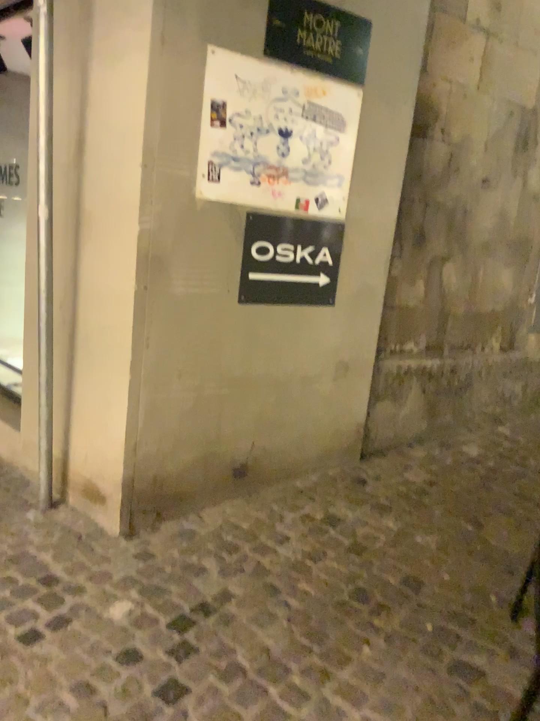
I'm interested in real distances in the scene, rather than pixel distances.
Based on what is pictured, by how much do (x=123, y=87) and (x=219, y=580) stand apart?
1.93 meters

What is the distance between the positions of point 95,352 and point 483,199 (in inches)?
95.0

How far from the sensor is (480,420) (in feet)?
12.8

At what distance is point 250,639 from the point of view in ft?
6.23

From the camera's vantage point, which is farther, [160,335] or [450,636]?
[160,335]

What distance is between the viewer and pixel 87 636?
1.88 m

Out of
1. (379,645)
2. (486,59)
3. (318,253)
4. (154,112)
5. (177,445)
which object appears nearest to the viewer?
(379,645)

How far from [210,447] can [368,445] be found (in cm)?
106

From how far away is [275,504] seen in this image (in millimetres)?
2832

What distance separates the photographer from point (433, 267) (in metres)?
3.42

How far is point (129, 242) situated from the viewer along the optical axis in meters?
2.39

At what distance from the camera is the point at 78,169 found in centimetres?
268

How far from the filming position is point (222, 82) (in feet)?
7.77

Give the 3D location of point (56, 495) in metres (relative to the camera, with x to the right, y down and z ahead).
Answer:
(-1.03, 0.69, 2.88)

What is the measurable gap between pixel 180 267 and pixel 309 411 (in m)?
1.04

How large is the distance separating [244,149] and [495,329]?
7.21 ft

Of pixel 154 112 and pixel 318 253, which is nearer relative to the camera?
pixel 154 112

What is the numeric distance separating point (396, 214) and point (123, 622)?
2.33 m

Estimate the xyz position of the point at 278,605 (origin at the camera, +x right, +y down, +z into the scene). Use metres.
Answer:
(0.03, 0.88, 2.08)

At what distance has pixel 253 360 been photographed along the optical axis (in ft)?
9.06

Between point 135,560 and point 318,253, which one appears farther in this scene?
point 318,253

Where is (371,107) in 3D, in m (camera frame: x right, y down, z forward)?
(0.48, -1.16, 2.81)

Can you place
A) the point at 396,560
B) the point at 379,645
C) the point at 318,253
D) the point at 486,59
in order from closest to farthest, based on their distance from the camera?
the point at 379,645 < the point at 396,560 < the point at 318,253 < the point at 486,59
